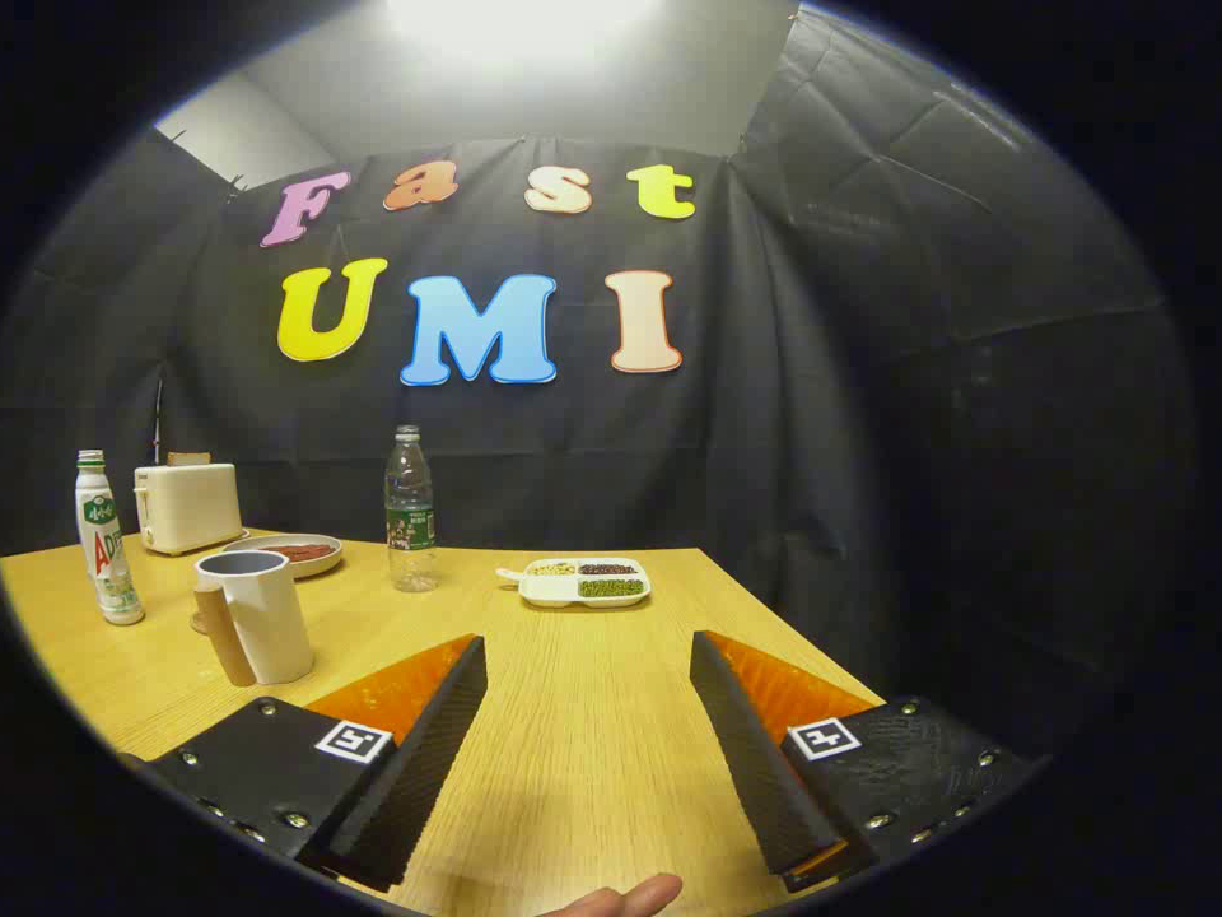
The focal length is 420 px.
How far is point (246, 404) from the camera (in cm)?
77.8
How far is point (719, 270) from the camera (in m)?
0.88
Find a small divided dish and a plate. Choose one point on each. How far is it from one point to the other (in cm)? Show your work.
Small divided dish: at (553, 590), depth ≈ 45.0 cm
Plate: at (304, 568), depth ≈ 46.3 cm
Gap in the image plane ≈ 35.4 cm
Depth gap = 46.3 − 45.0 = 1.3 cm
Straight-line distance = √(gap in the image plane² + depth gap²) = √(35.4² + 1.3²) = 35.4 cm
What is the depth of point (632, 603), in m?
0.45
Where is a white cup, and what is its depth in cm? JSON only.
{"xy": [281, 647], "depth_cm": 21.9}
